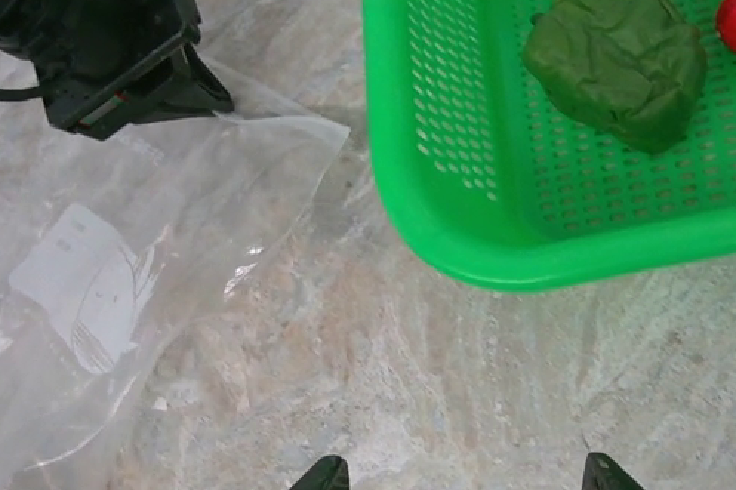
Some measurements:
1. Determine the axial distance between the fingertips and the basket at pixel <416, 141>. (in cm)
17.5 centimeters
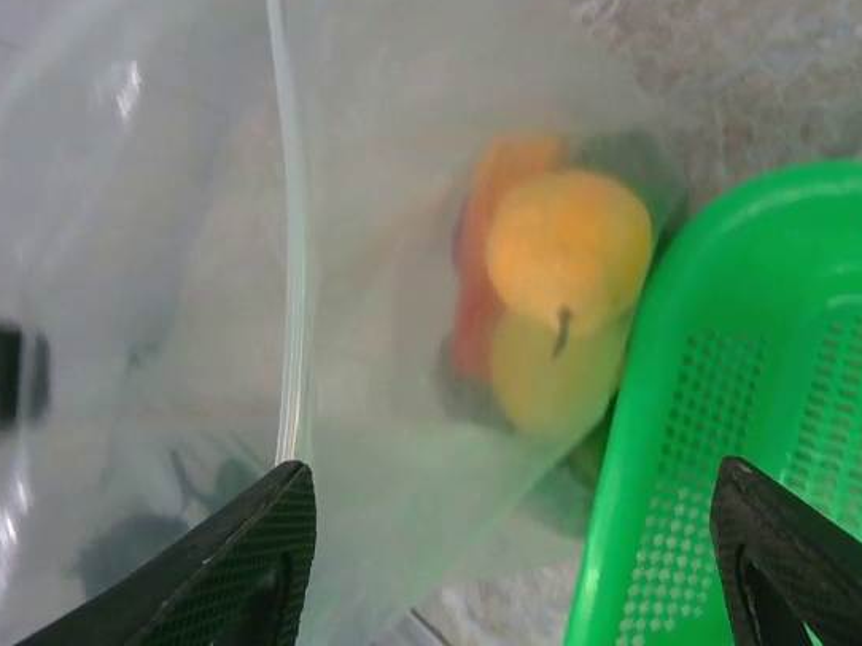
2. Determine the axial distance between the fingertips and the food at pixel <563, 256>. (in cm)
12.9 centimeters
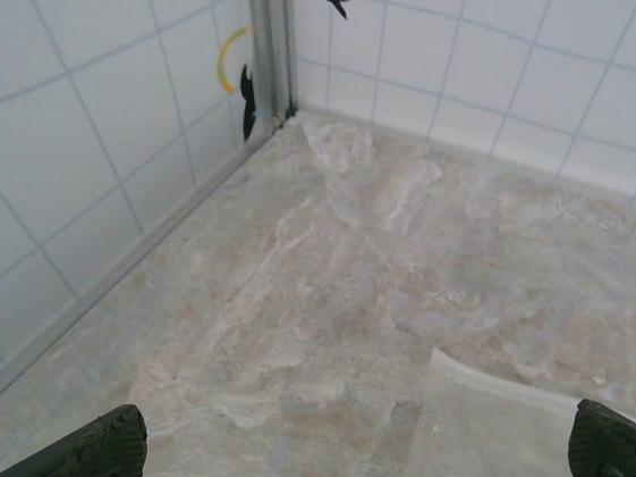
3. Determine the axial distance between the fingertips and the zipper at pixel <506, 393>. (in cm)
15.7 centimeters
